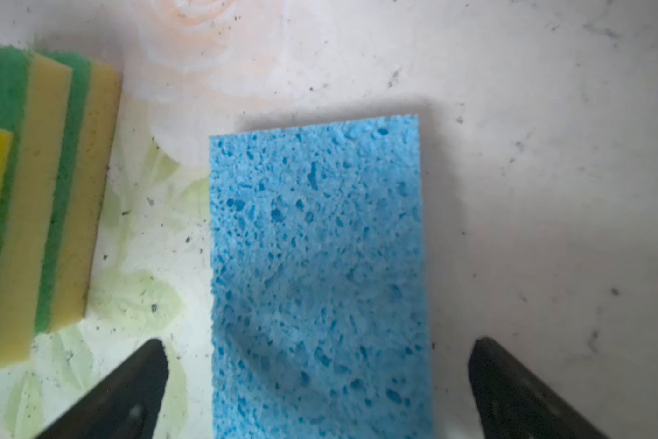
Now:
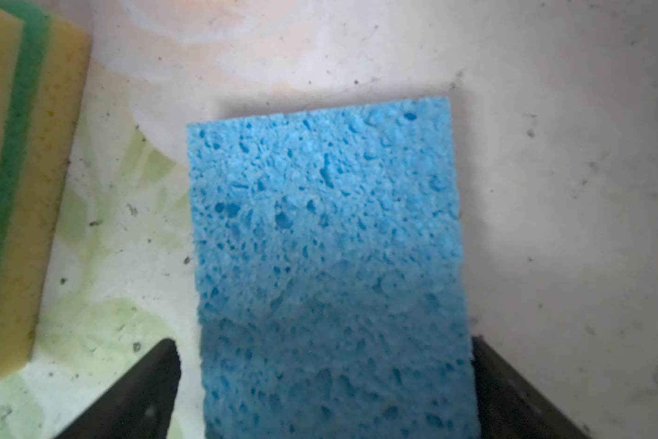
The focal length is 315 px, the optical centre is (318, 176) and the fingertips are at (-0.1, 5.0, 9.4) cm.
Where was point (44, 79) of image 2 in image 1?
[88, 107]
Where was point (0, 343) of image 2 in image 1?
[62, 300]
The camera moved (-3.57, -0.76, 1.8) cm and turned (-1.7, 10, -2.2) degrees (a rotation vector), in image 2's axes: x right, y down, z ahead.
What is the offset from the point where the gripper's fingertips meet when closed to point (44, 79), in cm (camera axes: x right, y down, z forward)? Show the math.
In image 1: (88, 107)
Lens distortion: small
Corrected for the turn = (88, 107) rotated by (1.7, -10, 2.2) degrees = (-9, 73)
Parallax in x = -9 − 44 = -53 px
Pixels from centre = -9 − 318 = -327 px
Depth = (focal length × move right − pixels from centre × move ahead) ÷ parallax = (315 × (-3.57) − (-327) × 1.8) ÷ (-53) = (-1124.55 − (-588.6)) ÷ (-53) = -535.95 ÷ (-53) = 10.1 cm
Right of the camera ≈ -8.8 cm
Down from the camera ≈ -2.9 cm
Offset = (right, down, depth) − fingertips = (-8.8, -2.9, 10.1) − (-0.1, 5.0, 9.4) = (-8.7, -7.9, 0.7) cm
Would closing now pinch that exact spot? no
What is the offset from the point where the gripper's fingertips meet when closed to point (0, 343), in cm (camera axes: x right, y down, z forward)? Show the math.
In image 1: (62, 300)
Lens distortion: small
Corrected for the turn = (62, 300) rotated by (1.7, -10, 2.2) degrees = (-47, 298)
Parallax in x = -47 − 0 = -47 px
Pixels from centre = -47 − 318 = -365 px
Depth = (focal length × move right − pixels from centre × move ahead) ÷ parallax = (315 × (-3.57) − (-365) × 1.8) ÷ (-47) = (-1124.55 − (-657)) ÷ (-47) = -467.55 ÷ (-47) = 9.9 cm
Right of the camera ≈ -10.1 cm
Down from the camera ≈ 4.9 cm
Offset = (right, down, depth) − fingertips = (-10.1, 4.9, 9.9) − (-0.1, 5.0, 9.4) = (-10.0, -0.1, 0.5) cm
Would closing now pinch that exact spot? no
